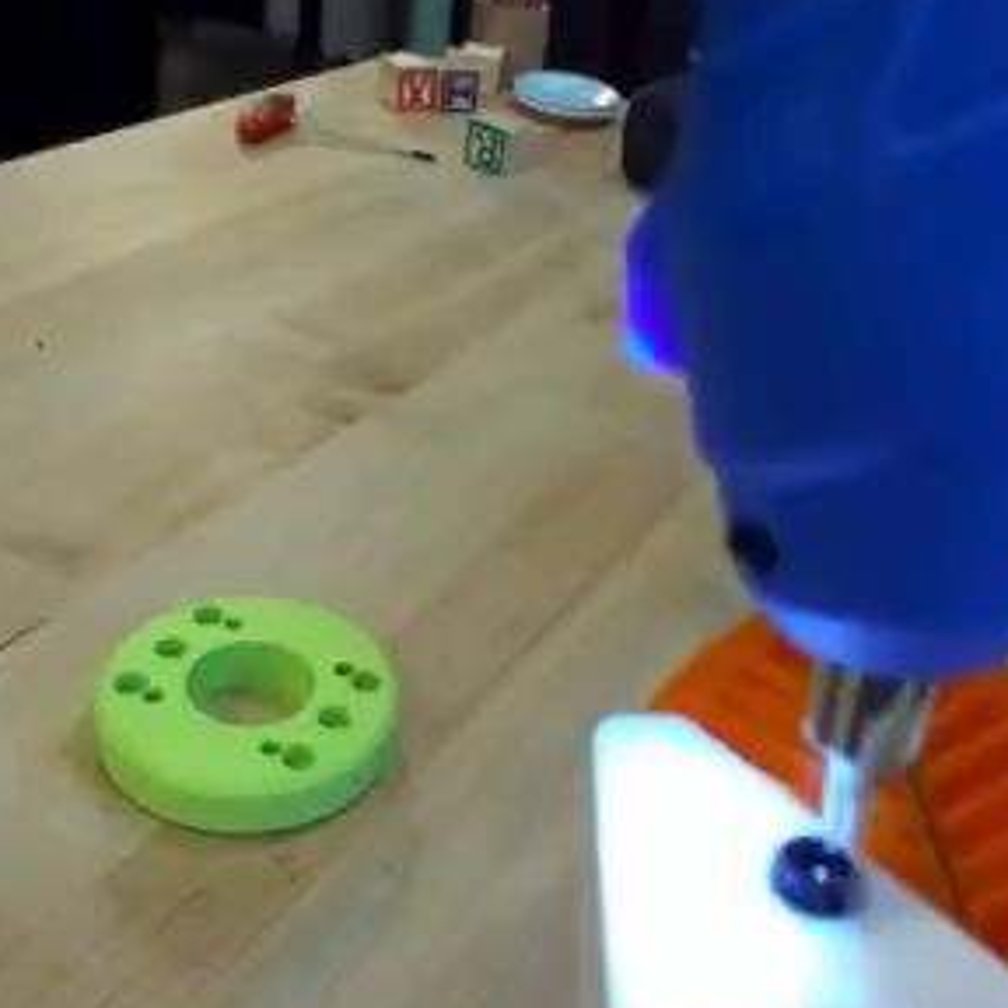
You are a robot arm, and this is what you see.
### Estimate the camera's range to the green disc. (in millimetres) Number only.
398

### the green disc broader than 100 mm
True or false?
False

